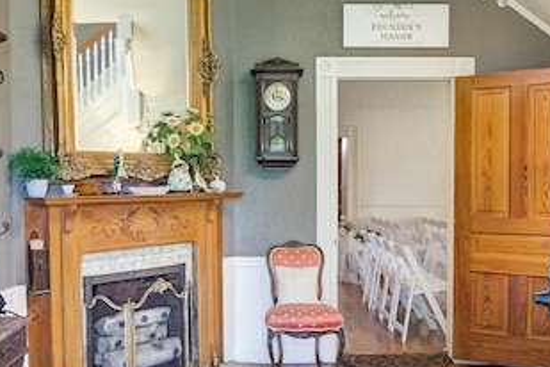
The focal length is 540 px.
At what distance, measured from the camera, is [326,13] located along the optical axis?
167 inches

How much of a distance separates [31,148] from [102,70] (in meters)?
0.72

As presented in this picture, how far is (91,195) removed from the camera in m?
3.09

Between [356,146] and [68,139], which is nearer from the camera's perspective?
[68,139]

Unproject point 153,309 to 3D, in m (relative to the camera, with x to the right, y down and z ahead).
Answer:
(-0.82, 0.84, 3.54)

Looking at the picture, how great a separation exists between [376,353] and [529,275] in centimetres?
129

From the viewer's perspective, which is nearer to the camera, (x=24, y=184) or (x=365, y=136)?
(x=24, y=184)

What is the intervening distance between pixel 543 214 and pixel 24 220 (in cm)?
348

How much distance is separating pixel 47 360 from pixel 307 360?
197cm

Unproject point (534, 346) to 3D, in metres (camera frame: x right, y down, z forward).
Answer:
(1.84, 1.17, 4.05)

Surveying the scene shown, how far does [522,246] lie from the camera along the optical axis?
13.4ft

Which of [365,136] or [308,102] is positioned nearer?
[308,102]

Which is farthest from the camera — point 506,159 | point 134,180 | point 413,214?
point 413,214

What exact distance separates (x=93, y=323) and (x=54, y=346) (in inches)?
12.2

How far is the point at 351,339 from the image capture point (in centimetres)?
484

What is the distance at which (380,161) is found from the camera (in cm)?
735

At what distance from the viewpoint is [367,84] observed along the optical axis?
287 inches

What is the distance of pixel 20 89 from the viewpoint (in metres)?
2.99

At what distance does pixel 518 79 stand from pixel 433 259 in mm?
2710

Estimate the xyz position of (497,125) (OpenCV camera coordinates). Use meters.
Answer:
(1.61, -0.42, 4.14)

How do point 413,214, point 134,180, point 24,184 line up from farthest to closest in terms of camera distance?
point 413,214 > point 134,180 > point 24,184

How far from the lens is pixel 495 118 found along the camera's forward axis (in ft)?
13.6

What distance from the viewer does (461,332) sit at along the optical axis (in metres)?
4.25
